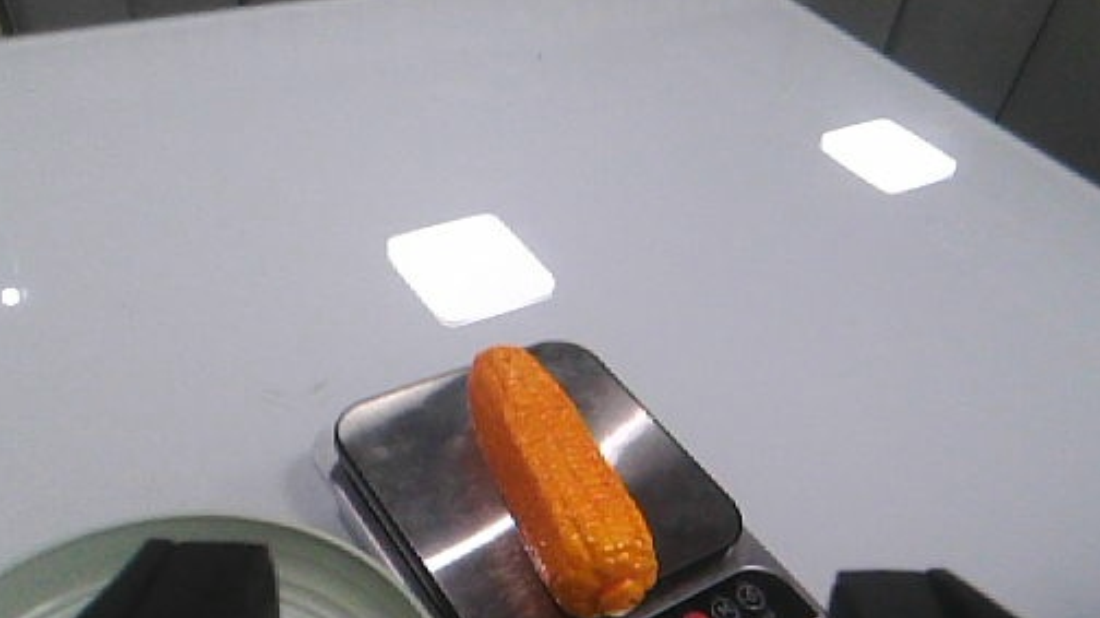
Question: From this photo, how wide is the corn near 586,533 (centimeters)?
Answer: Probably around 4.3 cm.

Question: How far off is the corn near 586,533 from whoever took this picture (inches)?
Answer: Its depth is about 15.1 in.

